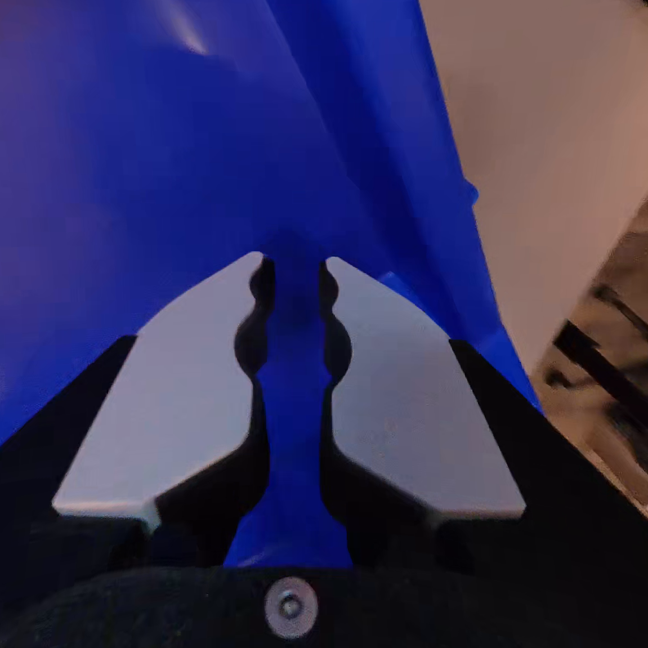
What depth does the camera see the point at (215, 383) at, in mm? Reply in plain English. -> The range from the camera to the point at (215, 383) is 83 mm.
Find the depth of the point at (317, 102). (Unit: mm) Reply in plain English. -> The range from the camera to the point at (317, 102) is 136 mm.
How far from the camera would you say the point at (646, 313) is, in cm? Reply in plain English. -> The estimated depth of the point at (646, 313) from the camera is 172 cm.
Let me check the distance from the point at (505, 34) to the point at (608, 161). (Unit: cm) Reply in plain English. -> The 3D distance between the point at (505, 34) and the point at (608, 161) comes to 8 cm.
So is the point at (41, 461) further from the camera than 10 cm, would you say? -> No
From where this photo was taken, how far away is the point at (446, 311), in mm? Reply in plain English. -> The point at (446, 311) lies at roughly 152 mm from the camera.
